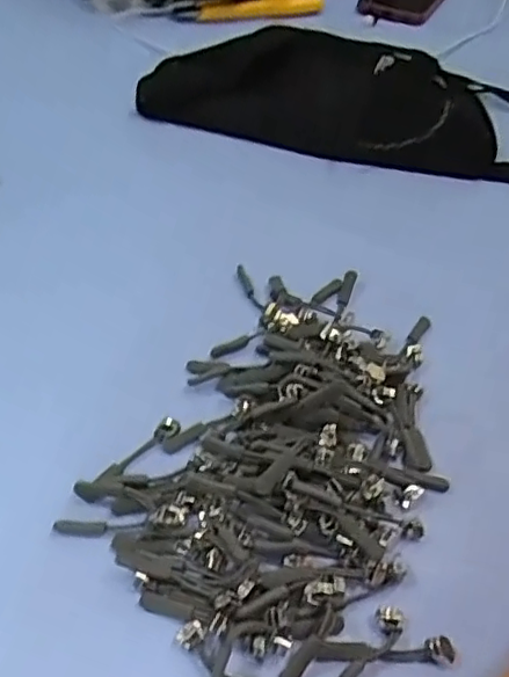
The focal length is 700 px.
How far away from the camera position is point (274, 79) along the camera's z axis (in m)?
0.571

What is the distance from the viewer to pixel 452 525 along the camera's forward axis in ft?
1.123

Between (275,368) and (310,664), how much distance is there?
6.49 inches

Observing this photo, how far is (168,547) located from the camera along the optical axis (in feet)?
1.064

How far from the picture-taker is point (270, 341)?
1.370 ft

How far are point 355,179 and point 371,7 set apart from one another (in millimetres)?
292

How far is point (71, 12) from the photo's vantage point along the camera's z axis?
28.94 inches

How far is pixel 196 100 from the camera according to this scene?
1.883 ft

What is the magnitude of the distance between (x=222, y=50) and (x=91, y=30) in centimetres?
19.6

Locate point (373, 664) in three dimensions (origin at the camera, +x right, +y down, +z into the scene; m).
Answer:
(0.052, 0.142, 0.291)

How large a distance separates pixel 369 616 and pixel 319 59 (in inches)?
17.21

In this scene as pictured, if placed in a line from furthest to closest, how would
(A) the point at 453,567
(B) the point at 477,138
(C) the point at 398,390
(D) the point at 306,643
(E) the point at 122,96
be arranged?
(E) the point at 122,96 → (B) the point at 477,138 → (C) the point at 398,390 → (A) the point at 453,567 → (D) the point at 306,643

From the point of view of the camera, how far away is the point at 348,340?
424mm

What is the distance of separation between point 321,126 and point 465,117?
11.0 centimetres

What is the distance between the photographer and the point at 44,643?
1.003ft

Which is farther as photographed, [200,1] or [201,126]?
[200,1]

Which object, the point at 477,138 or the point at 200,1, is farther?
the point at 200,1

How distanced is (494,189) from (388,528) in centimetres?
32.7

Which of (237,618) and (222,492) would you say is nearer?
(237,618)

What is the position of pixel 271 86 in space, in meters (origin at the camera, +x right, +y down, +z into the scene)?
(0.014, -0.196, 0.570)

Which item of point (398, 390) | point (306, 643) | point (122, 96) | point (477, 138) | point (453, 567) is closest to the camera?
point (306, 643)

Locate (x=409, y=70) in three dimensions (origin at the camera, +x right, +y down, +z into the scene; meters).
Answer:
(0.119, -0.203, 0.551)

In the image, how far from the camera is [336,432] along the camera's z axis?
1.230 ft
